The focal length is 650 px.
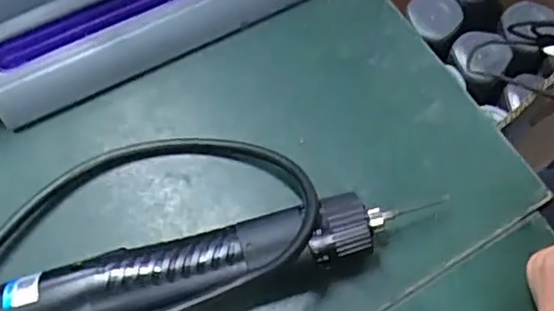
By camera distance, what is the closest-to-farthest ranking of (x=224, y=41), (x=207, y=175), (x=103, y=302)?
(x=103, y=302) < (x=207, y=175) < (x=224, y=41)

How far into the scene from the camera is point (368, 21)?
1.326 feet

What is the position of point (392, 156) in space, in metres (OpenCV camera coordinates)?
(0.065, 0.001, 0.364)

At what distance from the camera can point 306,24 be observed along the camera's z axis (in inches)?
15.96

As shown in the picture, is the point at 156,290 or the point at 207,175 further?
the point at 207,175

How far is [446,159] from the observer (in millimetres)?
357

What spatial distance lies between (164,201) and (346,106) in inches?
4.57

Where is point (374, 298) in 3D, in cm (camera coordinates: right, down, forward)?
(5.0, 7.4, 32.9)

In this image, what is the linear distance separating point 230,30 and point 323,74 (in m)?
0.063

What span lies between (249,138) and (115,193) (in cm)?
7.8

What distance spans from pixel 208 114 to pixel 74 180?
8.1 centimetres

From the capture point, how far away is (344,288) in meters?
0.332

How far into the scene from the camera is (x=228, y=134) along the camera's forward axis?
369 millimetres

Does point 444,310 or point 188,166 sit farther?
point 188,166

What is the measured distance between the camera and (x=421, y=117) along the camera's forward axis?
0.373 meters

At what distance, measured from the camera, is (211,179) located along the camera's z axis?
1.185 feet

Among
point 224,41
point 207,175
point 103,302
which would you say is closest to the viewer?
point 103,302

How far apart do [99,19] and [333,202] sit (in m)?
0.169

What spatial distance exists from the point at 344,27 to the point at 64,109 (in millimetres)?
173

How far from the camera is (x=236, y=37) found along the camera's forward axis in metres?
0.401

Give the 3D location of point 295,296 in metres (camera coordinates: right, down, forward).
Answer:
(0.009, 0.072, 0.330)

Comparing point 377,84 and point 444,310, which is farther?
point 377,84

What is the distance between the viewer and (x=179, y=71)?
0.394 metres
